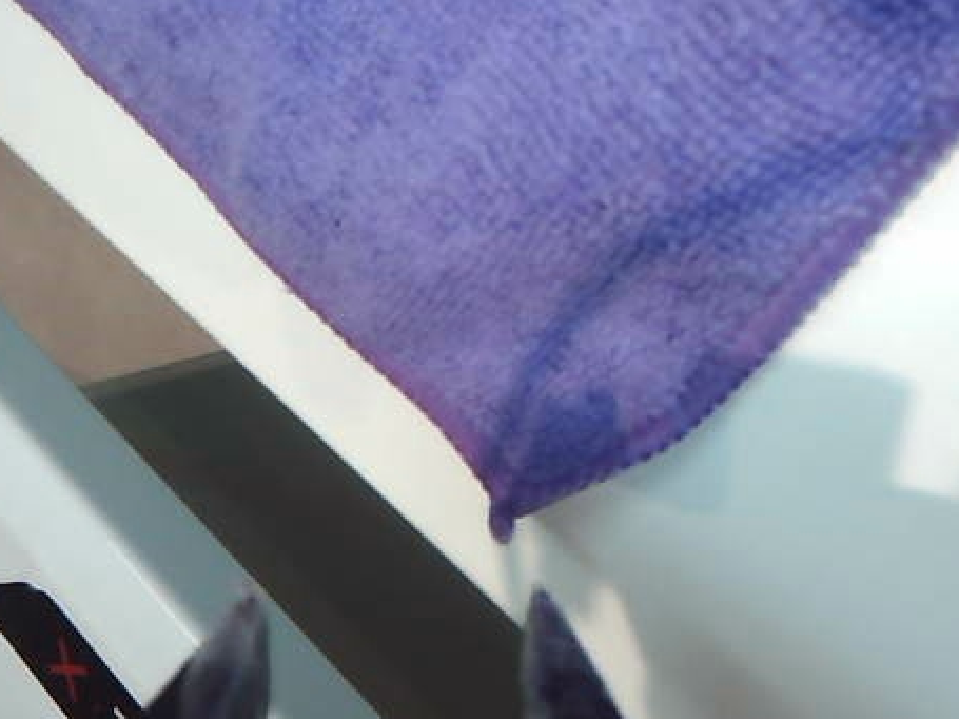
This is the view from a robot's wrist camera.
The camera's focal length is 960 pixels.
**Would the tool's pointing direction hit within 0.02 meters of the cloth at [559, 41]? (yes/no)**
no

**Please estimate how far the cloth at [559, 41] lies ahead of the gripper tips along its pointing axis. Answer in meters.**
0.056 meters

